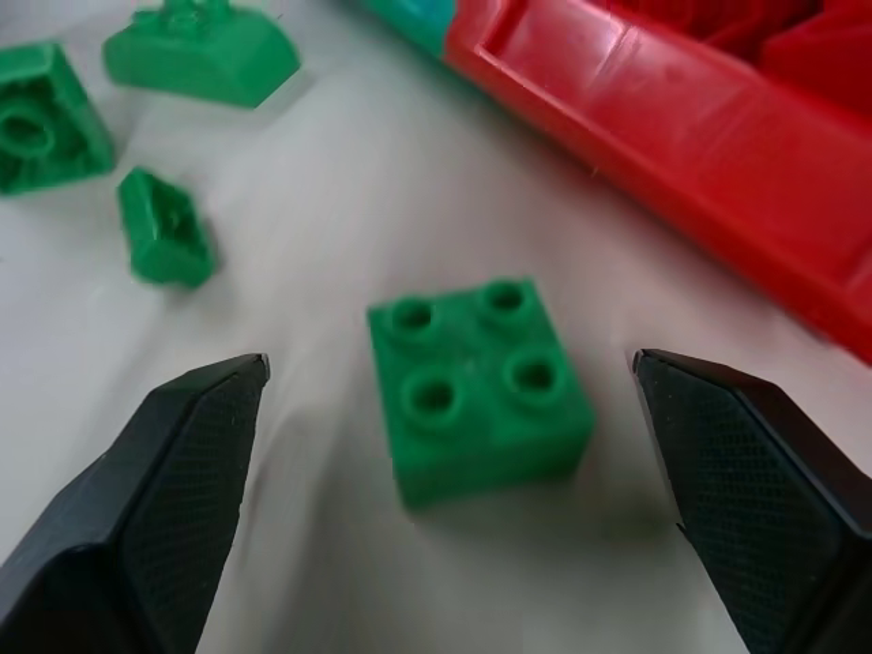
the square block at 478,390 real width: 3 cm
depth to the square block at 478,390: 9 cm
